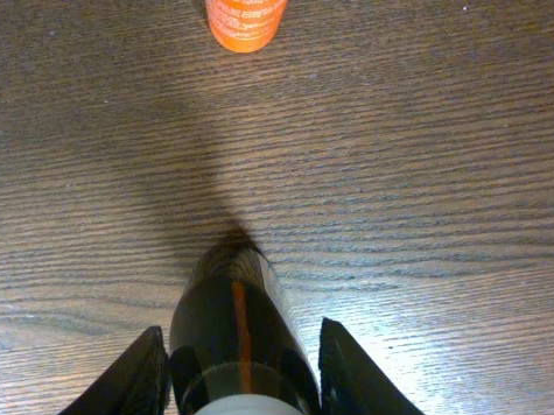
Please give the three-axis offset from the jaws to the glossy orange tube. In cm, please. right by 0.5; up by 7.6; forward by 5.7
